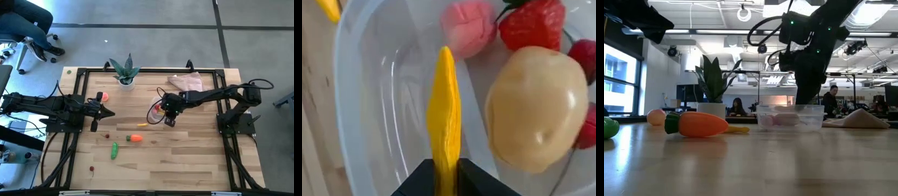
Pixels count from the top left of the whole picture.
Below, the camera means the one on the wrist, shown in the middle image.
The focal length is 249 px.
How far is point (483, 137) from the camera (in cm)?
15.0
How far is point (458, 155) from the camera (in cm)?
10.5
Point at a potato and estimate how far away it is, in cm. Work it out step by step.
Location: (533, 121)
Endpoints: (508, 162), (562, 54)
Span in pixels = √((562 − 508)² + (162 − 54)²) = 121 px
Real span ≈ 5.4 cm
Depth = focal length × real span ÷ span in pixels = 249 × 5.4 ÷ 121 = 11.1 cm
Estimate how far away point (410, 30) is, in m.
0.158
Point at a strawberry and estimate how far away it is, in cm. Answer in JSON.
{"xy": [535, 23], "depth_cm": 11.6}
